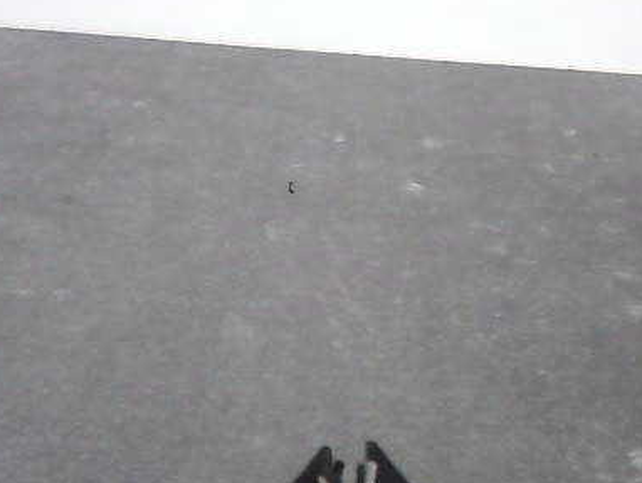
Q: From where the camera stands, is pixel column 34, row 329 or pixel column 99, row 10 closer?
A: pixel column 34, row 329
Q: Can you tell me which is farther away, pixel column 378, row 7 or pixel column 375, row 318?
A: pixel column 378, row 7
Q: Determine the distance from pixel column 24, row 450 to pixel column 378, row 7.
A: about 53.0cm
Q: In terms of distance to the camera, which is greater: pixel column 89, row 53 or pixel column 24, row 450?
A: pixel column 89, row 53
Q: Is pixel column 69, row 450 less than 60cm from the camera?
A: yes
